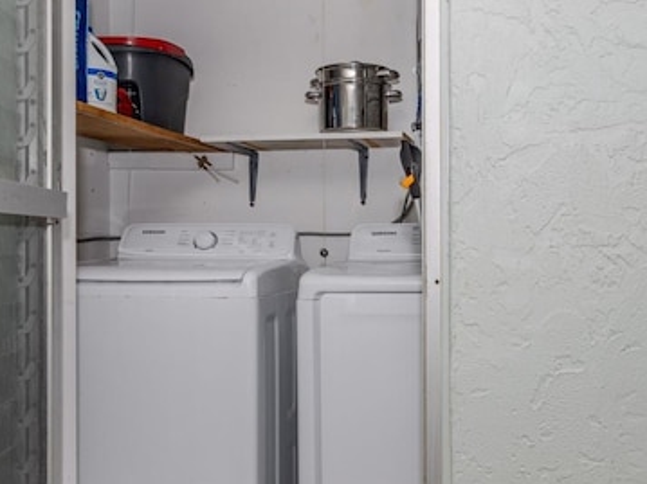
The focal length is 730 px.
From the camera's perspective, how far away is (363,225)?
2.48 m

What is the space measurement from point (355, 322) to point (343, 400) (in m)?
0.21

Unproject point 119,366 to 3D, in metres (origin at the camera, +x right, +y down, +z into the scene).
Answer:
(-0.54, 0.34, 2.01)

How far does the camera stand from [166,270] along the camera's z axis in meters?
2.04

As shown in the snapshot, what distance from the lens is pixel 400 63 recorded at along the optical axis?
258cm

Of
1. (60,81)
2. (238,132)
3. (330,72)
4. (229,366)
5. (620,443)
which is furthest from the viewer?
(238,132)

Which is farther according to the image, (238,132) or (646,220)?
(238,132)

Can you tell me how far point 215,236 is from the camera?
2464mm

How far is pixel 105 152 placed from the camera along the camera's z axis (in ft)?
9.01

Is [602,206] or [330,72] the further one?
[330,72]

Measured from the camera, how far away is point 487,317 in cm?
132

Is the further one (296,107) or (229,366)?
(296,107)

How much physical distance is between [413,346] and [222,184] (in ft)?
3.78

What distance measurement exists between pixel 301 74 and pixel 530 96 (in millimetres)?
1477

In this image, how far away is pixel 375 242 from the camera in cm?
242

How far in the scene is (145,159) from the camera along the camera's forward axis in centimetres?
279

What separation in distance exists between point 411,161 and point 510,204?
2.98 feet

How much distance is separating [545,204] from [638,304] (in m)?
0.25

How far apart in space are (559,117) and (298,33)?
156cm

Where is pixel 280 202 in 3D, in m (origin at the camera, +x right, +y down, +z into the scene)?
(-0.15, -0.14, 2.68)

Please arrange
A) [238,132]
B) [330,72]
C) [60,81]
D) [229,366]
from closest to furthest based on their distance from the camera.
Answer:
[60,81], [229,366], [330,72], [238,132]

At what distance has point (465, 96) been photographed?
52.1 inches

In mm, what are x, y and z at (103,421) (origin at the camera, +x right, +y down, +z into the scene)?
(-590, 489, 2025)
